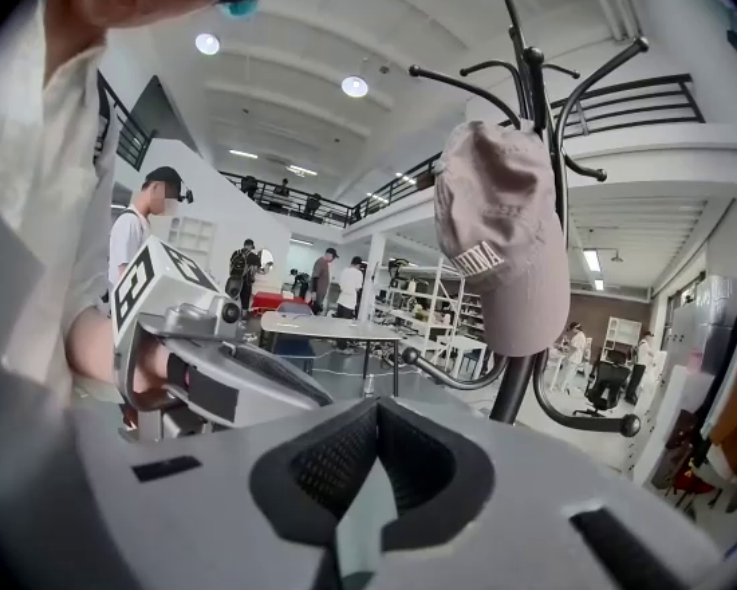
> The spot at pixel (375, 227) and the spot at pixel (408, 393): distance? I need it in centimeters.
Best guess: 340.1 centimeters.
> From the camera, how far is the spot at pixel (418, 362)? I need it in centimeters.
Its depth is about 22.3 centimeters.
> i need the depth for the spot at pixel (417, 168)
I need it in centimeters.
It's about 343.4 centimeters away.
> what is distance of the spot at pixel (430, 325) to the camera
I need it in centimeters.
Close to 265.1 centimeters.
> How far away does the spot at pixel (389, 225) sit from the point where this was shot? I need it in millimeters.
It's 3840 millimeters away.
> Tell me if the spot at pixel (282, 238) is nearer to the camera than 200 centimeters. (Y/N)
N
